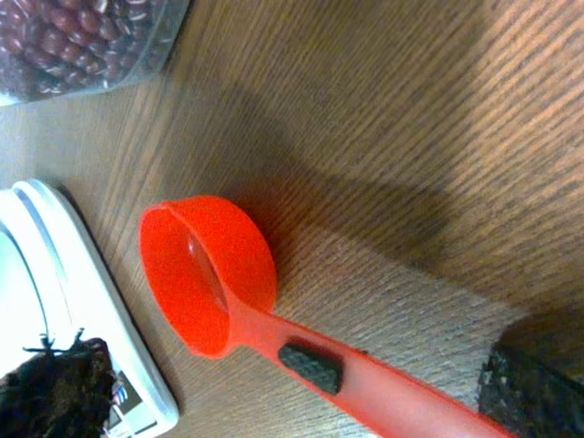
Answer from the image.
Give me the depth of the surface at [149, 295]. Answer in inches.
About 9.5 in

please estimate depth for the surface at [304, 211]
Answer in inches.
About 5.1 in

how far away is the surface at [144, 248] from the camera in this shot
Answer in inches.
About 6.0 in

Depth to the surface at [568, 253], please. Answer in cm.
About 7.8 cm

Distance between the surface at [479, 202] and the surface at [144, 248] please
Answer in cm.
About 11.9 cm

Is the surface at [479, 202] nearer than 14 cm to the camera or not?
Yes

